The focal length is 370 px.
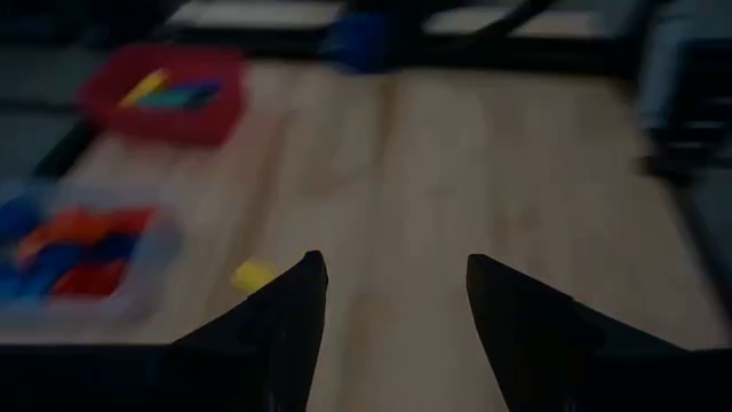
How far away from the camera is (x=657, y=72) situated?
482 mm

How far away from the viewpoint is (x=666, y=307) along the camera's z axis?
335 millimetres

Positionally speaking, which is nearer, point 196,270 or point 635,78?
point 196,270

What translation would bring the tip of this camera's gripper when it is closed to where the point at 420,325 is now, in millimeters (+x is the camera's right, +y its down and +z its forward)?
(37, 86, 226)

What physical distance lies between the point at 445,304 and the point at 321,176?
8.21 inches

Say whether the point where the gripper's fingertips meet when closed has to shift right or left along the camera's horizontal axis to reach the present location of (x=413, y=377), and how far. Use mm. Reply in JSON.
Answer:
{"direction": "right", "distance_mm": 27}

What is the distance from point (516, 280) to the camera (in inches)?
3.38

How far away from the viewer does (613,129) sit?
1.559 ft

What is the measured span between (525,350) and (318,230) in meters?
0.338

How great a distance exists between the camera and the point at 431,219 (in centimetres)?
40.4

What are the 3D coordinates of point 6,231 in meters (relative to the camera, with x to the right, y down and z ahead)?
(-0.365, 0.023, 0.369)

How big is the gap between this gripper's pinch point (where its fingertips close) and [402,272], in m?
0.263

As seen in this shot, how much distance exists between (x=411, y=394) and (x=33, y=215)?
16.04 inches

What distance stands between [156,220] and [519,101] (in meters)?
0.472

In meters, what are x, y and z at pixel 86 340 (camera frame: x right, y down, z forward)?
(-0.264, 0.122, 0.342)

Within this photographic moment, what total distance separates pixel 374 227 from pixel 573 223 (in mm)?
213

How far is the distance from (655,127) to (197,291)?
1.919 ft

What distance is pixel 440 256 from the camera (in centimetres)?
37.7

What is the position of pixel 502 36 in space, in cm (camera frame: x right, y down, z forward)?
(19.5, -25.2, 53.5)

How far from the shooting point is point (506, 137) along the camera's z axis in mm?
473

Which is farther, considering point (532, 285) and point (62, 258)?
point (62, 258)

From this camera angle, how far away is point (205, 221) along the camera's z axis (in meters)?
0.417

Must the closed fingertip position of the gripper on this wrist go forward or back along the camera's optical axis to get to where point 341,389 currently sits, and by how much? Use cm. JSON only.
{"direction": "forward", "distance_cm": 19.8}

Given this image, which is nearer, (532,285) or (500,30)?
(532,285)

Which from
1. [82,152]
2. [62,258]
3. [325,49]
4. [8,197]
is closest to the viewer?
[62,258]

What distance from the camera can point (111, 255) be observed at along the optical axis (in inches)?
13.82

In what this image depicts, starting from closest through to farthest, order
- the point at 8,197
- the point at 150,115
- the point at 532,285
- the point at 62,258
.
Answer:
1. the point at 532,285
2. the point at 62,258
3. the point at 8,197
4. the point at 150,115
